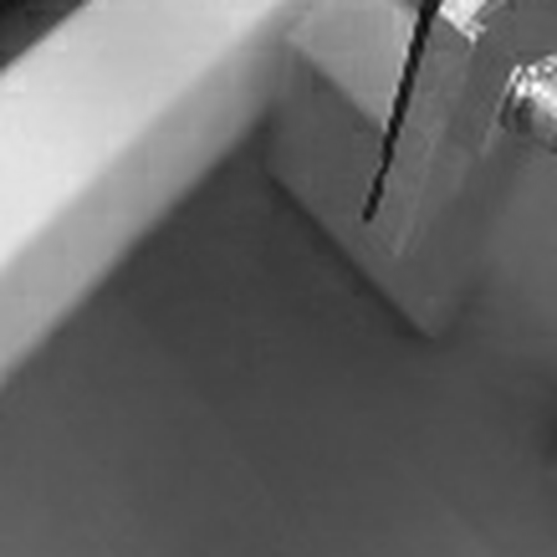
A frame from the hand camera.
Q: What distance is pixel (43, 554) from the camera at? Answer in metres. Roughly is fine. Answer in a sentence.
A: The camera sees pixel (43, 554) at a depth of 0.19 m.
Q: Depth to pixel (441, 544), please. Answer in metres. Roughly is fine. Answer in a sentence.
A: Relative to the camera, pixel (441, 544) sits at a depth of 0.21 m.
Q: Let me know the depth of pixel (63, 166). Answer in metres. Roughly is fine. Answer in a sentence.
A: From the viewpoint of this photo, pixel (63, 166) is 0.19 m away.
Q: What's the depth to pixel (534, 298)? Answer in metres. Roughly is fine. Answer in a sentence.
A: The camera sees pixel (534, 298) at a depth of 0.24 m.
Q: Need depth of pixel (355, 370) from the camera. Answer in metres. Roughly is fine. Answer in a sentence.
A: Seen from the camera, pixel (355, 370) lies at a depth of 0.23 m.
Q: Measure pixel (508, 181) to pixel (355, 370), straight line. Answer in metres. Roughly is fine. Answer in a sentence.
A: The distance separating pixel (508, 181) and pixel (355, 370) is roughly 0.06 m.
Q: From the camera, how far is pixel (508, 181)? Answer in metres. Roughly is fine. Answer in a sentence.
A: Pixel (508, 181) appears at a camera distance of 0.19 m.
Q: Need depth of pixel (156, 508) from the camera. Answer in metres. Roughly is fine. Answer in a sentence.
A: Seen from the camera, pixel (156, 508) lies at a depth of 0.20 m.
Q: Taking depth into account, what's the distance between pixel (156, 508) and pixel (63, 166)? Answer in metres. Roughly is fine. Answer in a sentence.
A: A straight line from pixel (156, 508) to pixel (63, 166) would be 0.07 m long.
